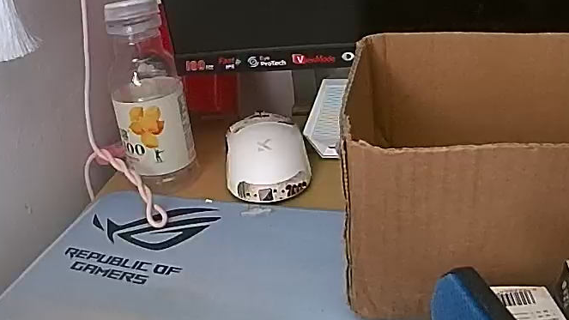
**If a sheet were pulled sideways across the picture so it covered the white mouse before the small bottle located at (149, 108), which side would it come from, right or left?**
right

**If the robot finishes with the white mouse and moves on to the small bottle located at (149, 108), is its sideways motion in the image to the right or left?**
left

